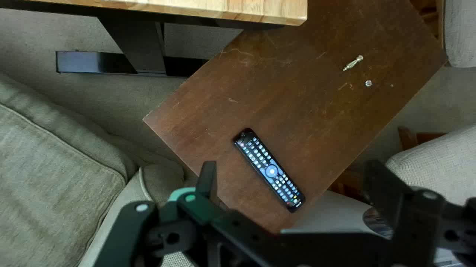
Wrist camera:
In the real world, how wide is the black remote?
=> Best guess: 4.4 centimetres.
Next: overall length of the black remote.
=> About 21.6 centimetres.
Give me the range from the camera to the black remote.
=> Maybe 57.9 centimetres.
